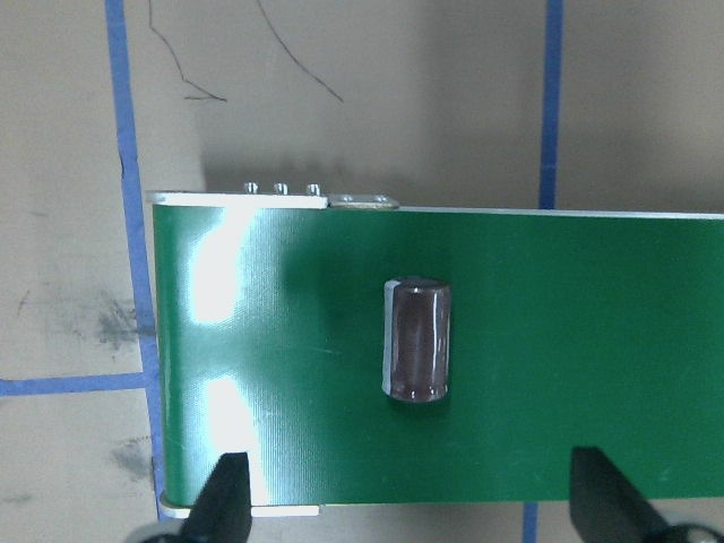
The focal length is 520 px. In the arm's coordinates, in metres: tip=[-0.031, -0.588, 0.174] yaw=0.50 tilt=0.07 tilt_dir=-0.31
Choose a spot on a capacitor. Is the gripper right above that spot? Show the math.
Capacitor: pixel (419, 302)
Spot straight below the gripper: (381, 363)
Error right in the image ≈ 0.016 m
Error up in the image ≈ 0.031 m
Image right, in the arm's axes = (cos(yaw), sin(yaw)) = (cos(0.50), sin(0.50)) = (0.878, 0.479)
Image up, in the arm's axes = (-sin(yaw), cos(yaw)) = (-0.479, 0.878)
Move = error right × image right + error up × image up = 0.016 × (0.878, 0.479) + 0.031 × (-0.479, 0.878) = (-0.001, 0.035) m
New position = tip + move = (-0.031, -0.588) + (-0.001, 0.035) = (-0.032, -0.553) m
Length of the move = √((-0.001)² + 0.035²) = 0.035 m
Lined up (within 0.02 m)? 0.035 ≥ 0.02, so no
